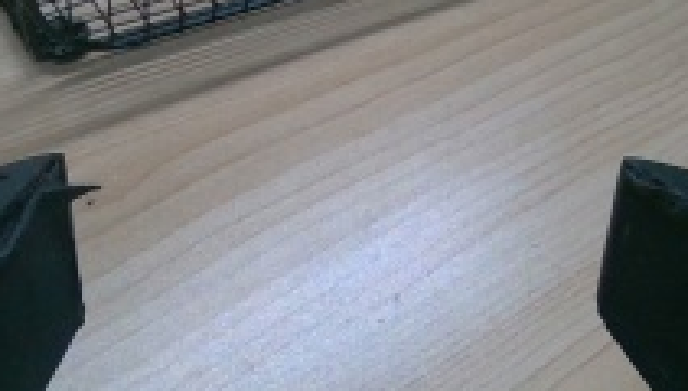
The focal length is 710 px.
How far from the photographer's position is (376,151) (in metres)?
0.243

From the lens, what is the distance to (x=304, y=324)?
0.200 metres

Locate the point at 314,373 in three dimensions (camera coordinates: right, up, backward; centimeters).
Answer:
(-0.8, -4.8, -19.2)

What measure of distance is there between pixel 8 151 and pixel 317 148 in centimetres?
9.8

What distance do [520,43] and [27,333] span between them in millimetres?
247

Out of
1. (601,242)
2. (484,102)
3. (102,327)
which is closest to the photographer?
(102,327)

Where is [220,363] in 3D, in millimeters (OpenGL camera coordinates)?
(-33, -45, -187)

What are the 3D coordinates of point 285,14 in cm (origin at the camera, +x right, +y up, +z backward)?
(-2.3, 7.0, -27.4)

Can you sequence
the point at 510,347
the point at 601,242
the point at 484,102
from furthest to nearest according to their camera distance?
the point at 484,102 > the point at 601,242 > the point at 510,347

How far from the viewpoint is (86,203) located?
8.16 inches

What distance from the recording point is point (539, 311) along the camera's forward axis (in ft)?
0.718

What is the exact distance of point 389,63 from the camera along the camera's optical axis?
270 mm

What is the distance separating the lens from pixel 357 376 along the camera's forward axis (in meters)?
0.194

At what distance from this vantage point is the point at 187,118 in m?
0.234

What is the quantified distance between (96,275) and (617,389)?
0.153 m

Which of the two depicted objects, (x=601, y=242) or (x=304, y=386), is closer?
(x=304, y=386)

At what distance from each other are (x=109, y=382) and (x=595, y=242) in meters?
0.159

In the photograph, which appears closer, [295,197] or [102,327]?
[102,327]

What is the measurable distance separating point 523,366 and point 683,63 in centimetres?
17.1

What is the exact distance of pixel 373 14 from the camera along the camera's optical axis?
28.4 centimetres

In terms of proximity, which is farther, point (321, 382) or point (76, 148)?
point (76, 148)

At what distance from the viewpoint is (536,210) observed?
0.795 feet

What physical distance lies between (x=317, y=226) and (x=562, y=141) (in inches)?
4.03
